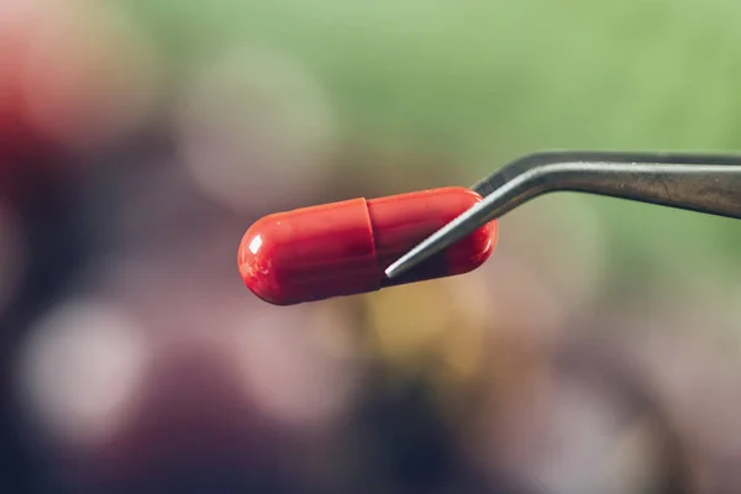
**How far from the camera would you say pixel (348, 234) is, in mm?**
around 81 millimetres

**In the actual world, the red capsule near (356, 245) is how far from pixel (529, 173), in mm?**
around 14 millimetres

**camera to the red capsule distance pls
Report lengths in mm.**
around 81 millimetres

**Along the viewing direction, how far away is pixel (285, 259), in mm?**
around 81 millimetres

